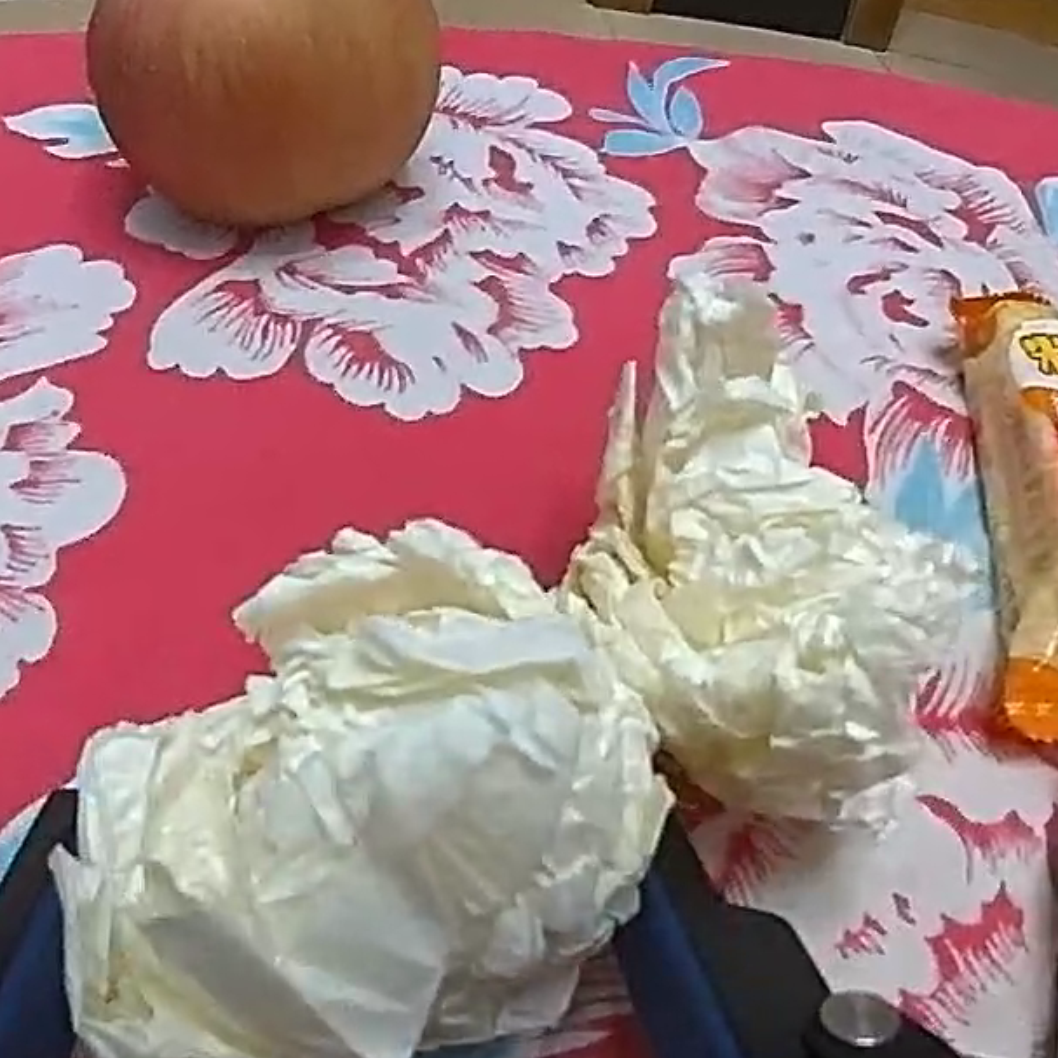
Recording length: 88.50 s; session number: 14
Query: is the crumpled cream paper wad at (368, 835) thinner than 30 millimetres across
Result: No
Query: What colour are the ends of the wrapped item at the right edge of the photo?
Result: Orange
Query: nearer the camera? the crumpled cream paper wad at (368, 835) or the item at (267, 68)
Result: The crumpled cream paper wad
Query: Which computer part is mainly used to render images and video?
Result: The graphics card (GPU)
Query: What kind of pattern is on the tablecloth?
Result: Large flowers
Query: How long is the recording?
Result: The recording is 88.50 seconds long.
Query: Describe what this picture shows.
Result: Crumpled cream-coloured wads, a round brownish-orange object and an item in a plastic wrapper lie on a pinkish-red floral cloth, with parts of a dark gripper at the bottom.
